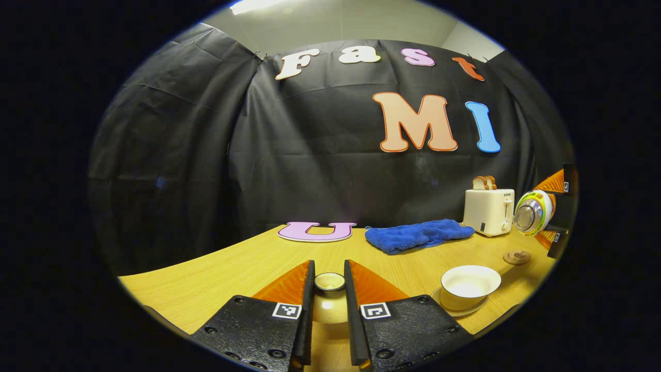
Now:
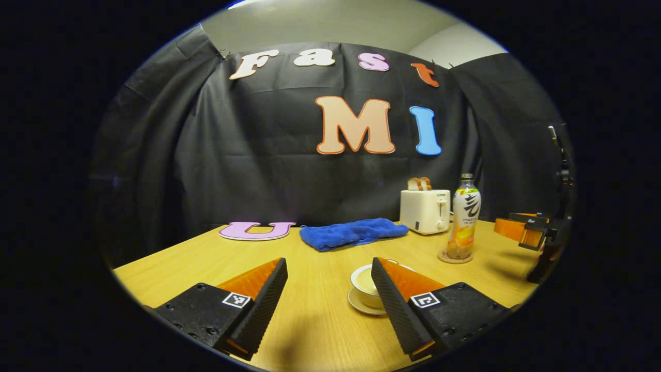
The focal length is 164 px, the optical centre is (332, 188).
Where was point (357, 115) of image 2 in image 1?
[417, 112]
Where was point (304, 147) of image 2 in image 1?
[366, 145]
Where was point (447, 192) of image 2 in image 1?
[512, 191]
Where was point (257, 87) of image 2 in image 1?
[307, 85]
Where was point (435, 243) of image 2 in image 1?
[499, 245]
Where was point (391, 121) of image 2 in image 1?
[450, 117]
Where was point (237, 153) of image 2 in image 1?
[295, 152]
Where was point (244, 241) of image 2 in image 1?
[306, 243]
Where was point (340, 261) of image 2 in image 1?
[411, 265]
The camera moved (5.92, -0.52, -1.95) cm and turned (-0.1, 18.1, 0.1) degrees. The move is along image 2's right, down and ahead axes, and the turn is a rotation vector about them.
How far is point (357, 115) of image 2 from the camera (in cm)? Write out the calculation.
Match in image 1: (417, 112)
Lens distortion: too large to triangulate
Depth ~ 75.4 cm
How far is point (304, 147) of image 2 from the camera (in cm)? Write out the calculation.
Match in image 1: (366, 145)
Lens distortion: too large to triangulate
Depth ~ 76.4 cm
